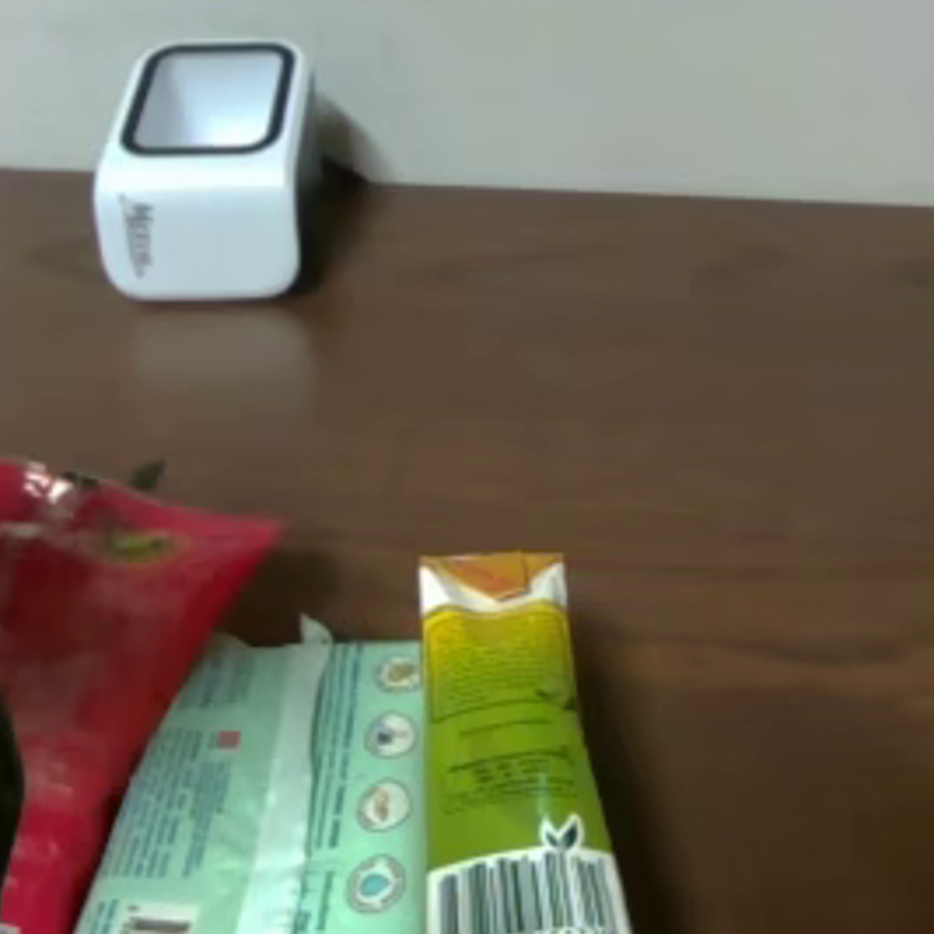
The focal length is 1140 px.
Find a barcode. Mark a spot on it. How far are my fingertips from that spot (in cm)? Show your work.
Where the fingertips would meet: pixel (564, 765), depth ~ 9.5 cm
Barcode: pixel (519, 900), depth ~ 20.0 cm
Ahead = object depth - fingertip depth = 20.0 - 9.5 = 10.5 cm
Right of the fingertips ~ -0.8 cm
Down from the fingertips ~ 6.3 cm
Total distance = sqrt(ahead**2 + right**2 + down**2) = sqrt(10.5**2 + (-0.8)**2 + 6.3**2) = 12.3 cm
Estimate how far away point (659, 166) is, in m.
0.609
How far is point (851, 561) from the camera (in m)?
0.363
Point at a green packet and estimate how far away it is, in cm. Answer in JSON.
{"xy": [264, 855], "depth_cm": 24.9}
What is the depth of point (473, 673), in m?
0.246
